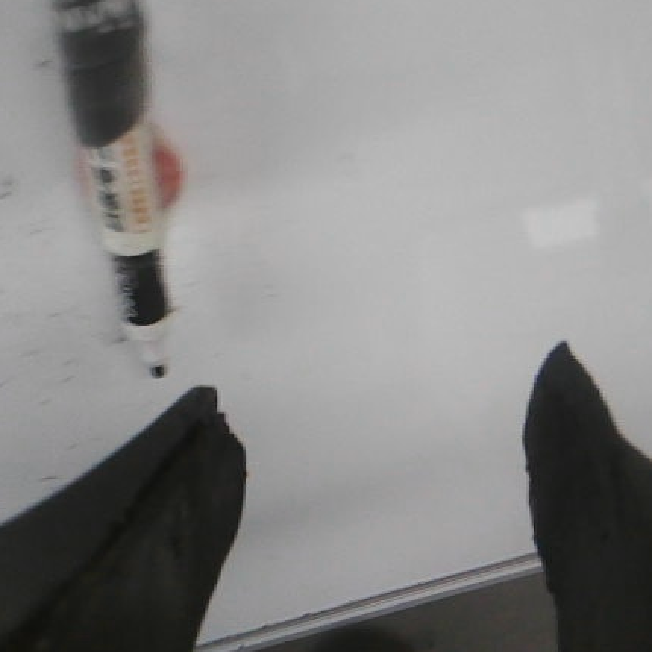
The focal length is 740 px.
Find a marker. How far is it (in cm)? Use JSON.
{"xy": [100, 28], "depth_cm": 17.5}
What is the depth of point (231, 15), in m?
0.208
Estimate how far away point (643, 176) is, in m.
0.265
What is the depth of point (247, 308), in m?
0.272
